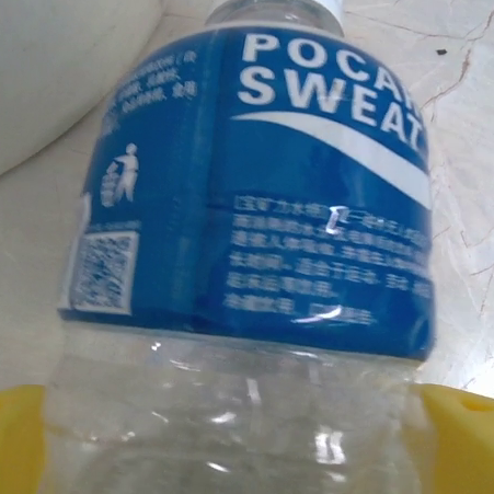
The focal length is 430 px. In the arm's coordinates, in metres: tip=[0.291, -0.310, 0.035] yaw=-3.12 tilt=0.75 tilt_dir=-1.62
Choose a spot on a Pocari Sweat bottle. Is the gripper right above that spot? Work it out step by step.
Pocari Sweat bottle: pixel (253, 244)
Where the gripper would land: (224, 403)
Error right in the image: about 0.000 m
Error up in the image: about 0.023 m
Image right, in the arm's axes = (cos(yaw), sin(yaw)) = (cos(-3.12), sin(-3.12)) = (-1.000, -0.022)
Image up, in the arm's axes = (-sin(yaw), cos(yaw)) = (0.022, -1.000)
Move = error right * image right + error up * image up = 0.000 * (-1.000, -0.022) + 0.023 * (0.022, -1.000) = (0.001, -0.023) m
Goal = tip + move = (0.291, -0.310) + (0.001, -0.023) = (0.292, -0.333) m
Length of the move = sqrt(0.001^2 + (-0.023)^2) = 0.023 m
Lined up (within 0.02 m)? 0.023 >= 0.02, so no
